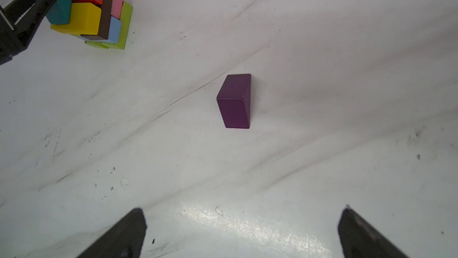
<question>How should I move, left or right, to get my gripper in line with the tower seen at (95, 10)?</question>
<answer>left</answer>
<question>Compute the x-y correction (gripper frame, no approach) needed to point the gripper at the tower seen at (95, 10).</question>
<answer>16.9 cm left, 7.4 cm up</answer>
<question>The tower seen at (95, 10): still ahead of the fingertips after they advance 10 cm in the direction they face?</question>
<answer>yes</answer>
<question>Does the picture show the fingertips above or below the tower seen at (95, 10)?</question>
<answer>below</answer>
